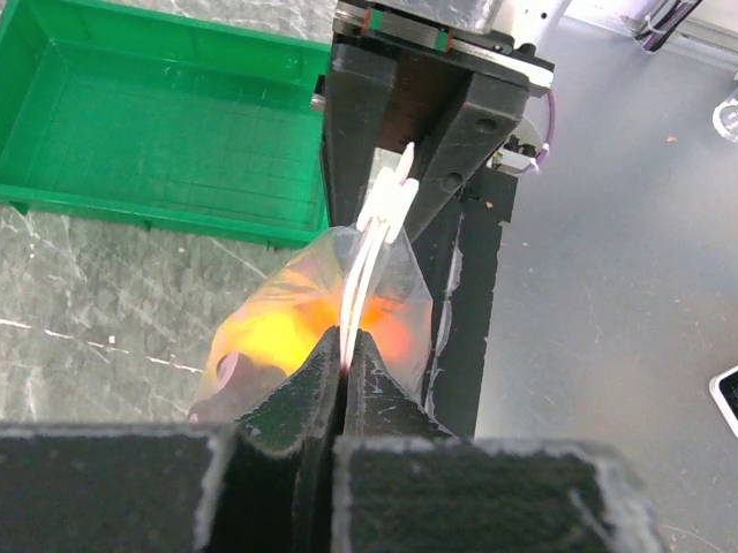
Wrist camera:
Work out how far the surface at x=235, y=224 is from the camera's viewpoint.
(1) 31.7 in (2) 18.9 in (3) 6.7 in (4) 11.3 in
2
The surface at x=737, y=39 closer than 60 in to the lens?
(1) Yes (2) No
1
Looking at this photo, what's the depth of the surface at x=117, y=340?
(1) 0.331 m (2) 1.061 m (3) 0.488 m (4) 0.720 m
3
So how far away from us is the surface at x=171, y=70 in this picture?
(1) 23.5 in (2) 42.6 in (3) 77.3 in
1
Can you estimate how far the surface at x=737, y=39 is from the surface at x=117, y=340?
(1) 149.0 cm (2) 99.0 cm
2
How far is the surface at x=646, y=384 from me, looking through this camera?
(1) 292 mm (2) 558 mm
2
